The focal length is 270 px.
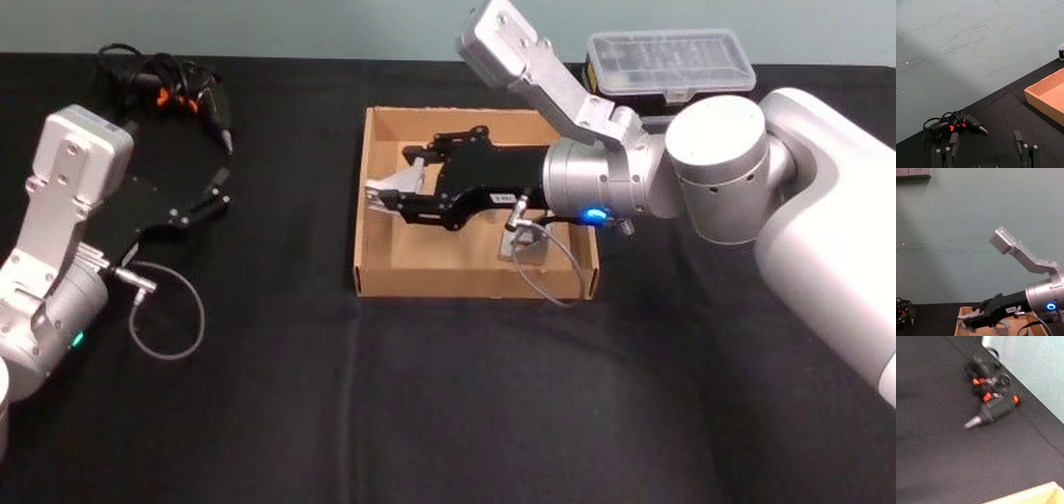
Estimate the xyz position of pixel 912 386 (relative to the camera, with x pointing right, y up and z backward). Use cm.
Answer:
(-10.7, 5.3, -41.8)

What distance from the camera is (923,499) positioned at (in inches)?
10.82

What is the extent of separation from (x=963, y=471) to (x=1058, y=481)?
0.393 feet

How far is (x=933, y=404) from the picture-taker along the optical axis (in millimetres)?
398

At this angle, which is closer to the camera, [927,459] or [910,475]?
[910,475]

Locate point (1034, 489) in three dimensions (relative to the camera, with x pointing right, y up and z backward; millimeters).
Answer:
(54, -71, -274)

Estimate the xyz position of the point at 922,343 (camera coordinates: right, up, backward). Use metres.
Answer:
(-0.114, 0.152, -0.533)

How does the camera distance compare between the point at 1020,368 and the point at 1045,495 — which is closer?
the point at 1045,495

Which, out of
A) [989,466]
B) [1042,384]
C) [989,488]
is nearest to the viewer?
[989,488]

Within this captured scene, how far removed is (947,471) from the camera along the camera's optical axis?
312 millimetres

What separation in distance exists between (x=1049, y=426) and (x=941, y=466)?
0.619 ft

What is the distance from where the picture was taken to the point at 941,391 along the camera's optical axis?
0.425 meters

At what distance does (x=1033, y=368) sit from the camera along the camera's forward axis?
86.9 cm

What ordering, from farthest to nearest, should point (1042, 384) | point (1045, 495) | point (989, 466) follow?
point (1042, 384) → point (989, 466) → point (1045, 495)

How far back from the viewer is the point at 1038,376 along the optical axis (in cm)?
85.7

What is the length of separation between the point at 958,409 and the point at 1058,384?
0.473m

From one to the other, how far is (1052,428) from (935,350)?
0.870 ft

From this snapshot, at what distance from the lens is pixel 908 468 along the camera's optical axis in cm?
29.9

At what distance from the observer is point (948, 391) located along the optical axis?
1.408 ft

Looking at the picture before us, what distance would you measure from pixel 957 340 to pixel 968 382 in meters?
0.151

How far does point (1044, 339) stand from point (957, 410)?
516 millimetres

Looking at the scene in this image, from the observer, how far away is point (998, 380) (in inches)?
16.07

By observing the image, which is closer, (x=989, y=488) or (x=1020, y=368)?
(x=989, y=488)
